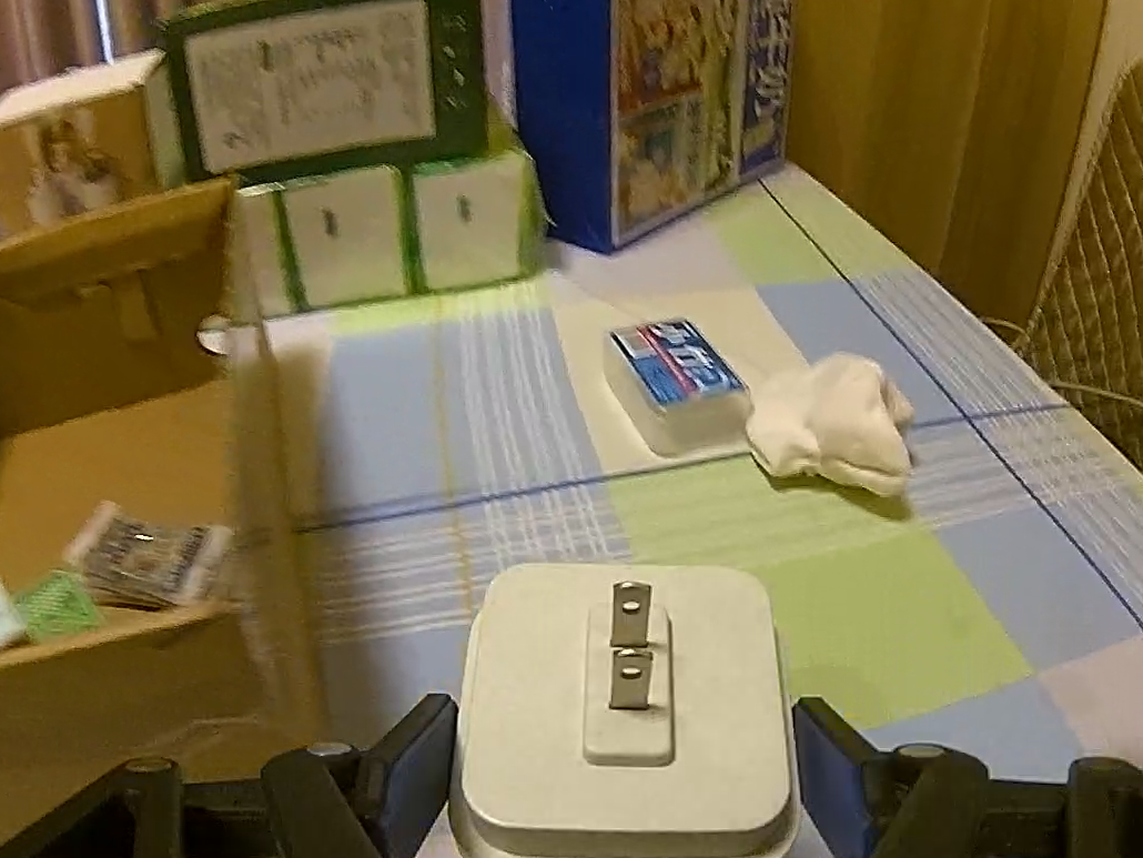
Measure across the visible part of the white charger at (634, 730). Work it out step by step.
Real size ≈ 5.4 cm
Opposite edges: (458, 730), (790, 730)
Apparent size = 790 - 458 = 332 px
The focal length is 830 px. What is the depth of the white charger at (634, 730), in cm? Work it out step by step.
Distance = focal length · real size / apparent size = 830 · 5.4 / 332 = 13.5 cm
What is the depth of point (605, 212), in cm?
57.5
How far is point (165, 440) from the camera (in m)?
0.424
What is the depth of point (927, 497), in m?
0.410
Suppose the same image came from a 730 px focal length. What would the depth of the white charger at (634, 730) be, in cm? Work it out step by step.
Distance = focal length · real size / apparent size = 730 · 5.4 / 332 = 11.9 cm
